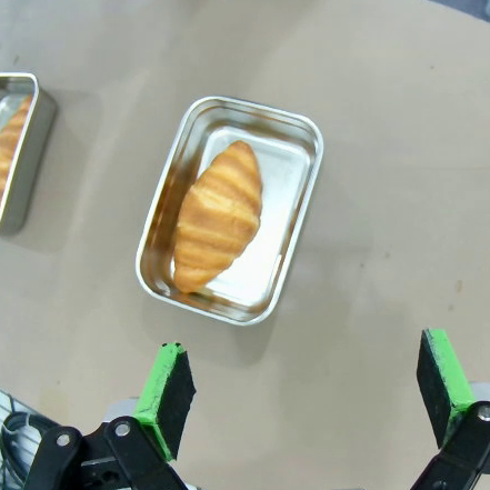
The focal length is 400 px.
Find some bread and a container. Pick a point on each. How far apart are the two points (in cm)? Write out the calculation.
Bread: pixel (221, 208), depth ≈ 33.6 cm
Container: pixel (286, 139), depth ≈ 38.2 cm
Difference in the image plane ≈ 9.0 cm
Depth difference = 38.2 − 33.6 = 4.6 cm
Total distance = √(difference in the image plane² + depth difference²) = √(9.0² + 4.6²) = 10.1 cm
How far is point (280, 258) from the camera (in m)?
0.375
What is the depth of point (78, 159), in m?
0.393
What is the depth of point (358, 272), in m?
0.380
